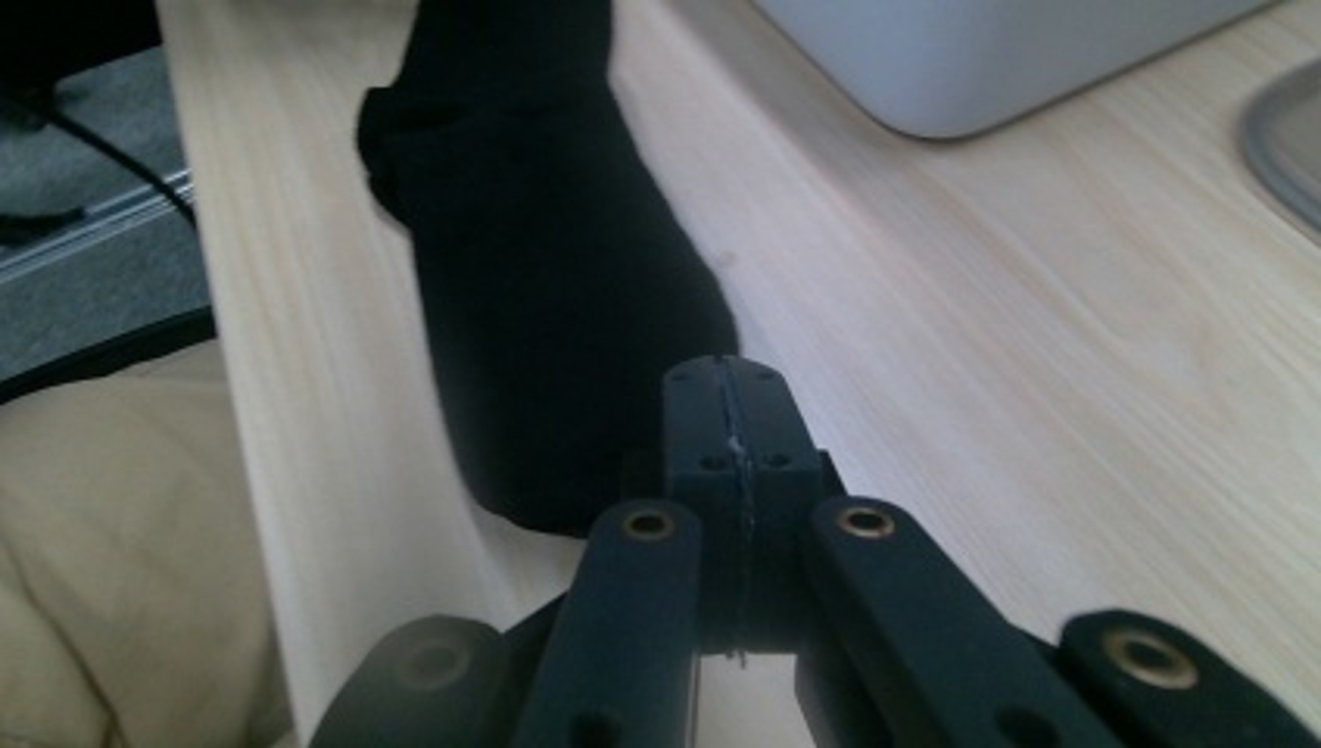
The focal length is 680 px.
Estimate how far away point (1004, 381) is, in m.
0.18
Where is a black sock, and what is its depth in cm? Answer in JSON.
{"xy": [571, 288], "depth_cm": 19.6}
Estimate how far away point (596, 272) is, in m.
0.20
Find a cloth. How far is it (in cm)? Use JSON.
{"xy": [138, 662], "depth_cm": 26.9}
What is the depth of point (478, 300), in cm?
19.8
